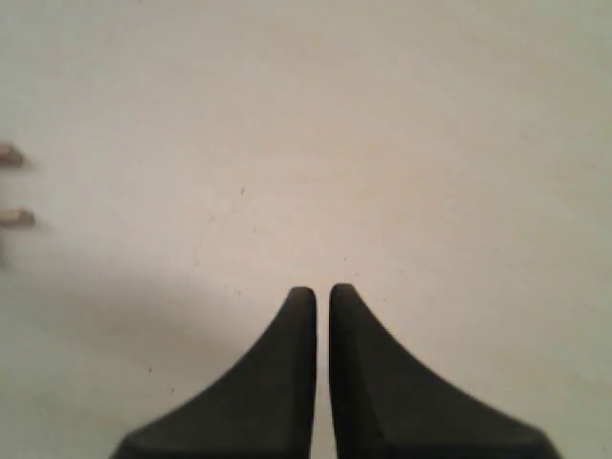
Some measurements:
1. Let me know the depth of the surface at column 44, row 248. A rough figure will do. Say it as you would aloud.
twenty-four centimetres
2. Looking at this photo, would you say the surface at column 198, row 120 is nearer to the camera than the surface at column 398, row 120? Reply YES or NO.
YES
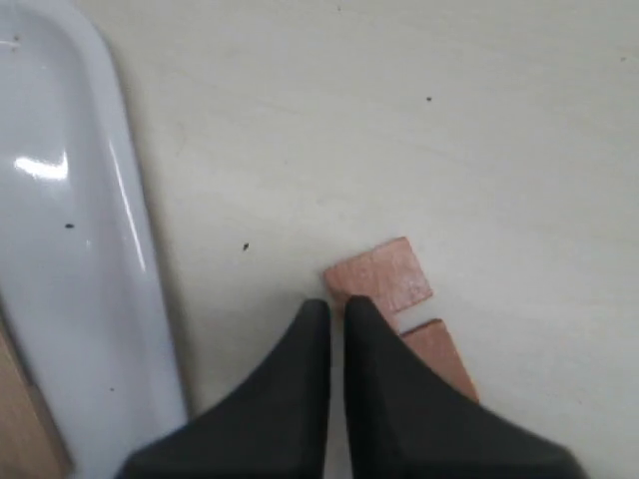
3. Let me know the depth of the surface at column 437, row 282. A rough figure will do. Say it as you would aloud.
fourteen centimetres
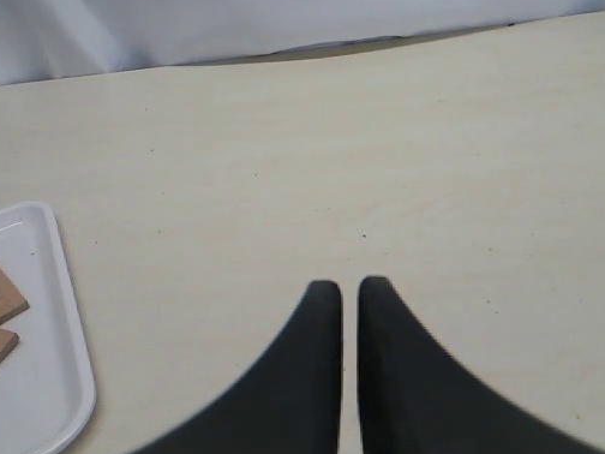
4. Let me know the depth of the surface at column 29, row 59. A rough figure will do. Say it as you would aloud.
seventy-four centimetres
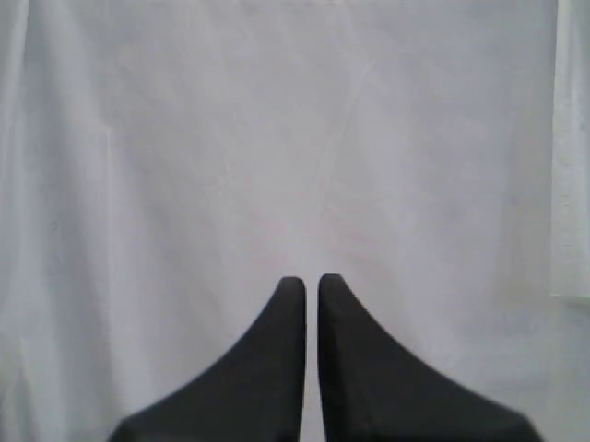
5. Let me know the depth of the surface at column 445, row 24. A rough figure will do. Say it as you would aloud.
fifty-nine centimetres
